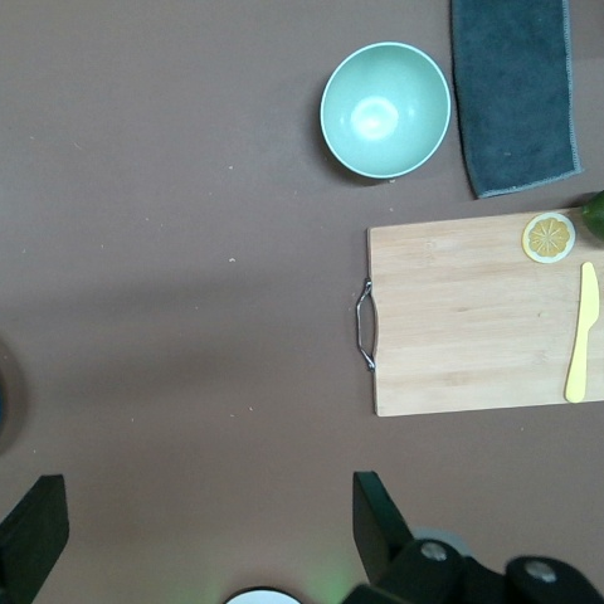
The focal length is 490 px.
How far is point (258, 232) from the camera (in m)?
0.58
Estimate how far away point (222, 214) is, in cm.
57.8
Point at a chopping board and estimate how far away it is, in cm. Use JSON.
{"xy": [492, 315], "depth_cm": 58.1}
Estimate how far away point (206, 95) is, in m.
0.55
